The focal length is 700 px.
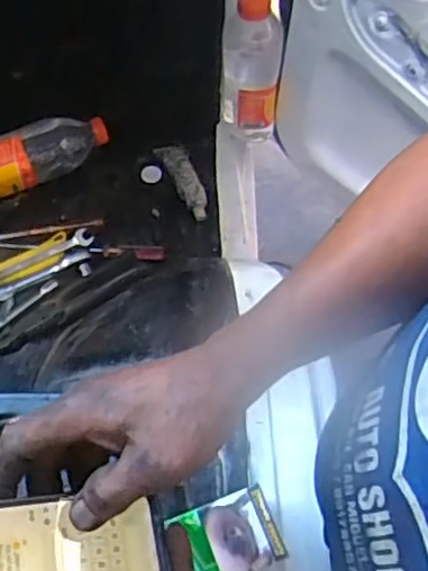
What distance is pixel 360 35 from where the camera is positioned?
29.23 inches

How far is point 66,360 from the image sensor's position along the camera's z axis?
0.69 metres

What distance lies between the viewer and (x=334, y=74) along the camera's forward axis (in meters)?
0.82

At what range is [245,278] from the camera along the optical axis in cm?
80.0

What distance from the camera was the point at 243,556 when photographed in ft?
1.78

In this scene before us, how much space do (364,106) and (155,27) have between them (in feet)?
0.94

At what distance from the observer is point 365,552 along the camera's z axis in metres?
0.39

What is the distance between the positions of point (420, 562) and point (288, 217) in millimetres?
1337

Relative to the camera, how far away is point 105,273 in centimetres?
86.0

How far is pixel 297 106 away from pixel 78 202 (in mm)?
330

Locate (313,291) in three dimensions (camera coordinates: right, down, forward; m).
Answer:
(0.059, 0.002, 0.424)

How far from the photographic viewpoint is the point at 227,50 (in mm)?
899

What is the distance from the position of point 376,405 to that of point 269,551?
0.20m

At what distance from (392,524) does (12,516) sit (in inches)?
7.87

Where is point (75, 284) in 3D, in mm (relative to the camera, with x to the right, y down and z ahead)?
(-173, -2, 858)

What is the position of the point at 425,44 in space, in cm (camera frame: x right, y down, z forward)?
(20.8, -24.0, 69.2)

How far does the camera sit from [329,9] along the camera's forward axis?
74.5cm
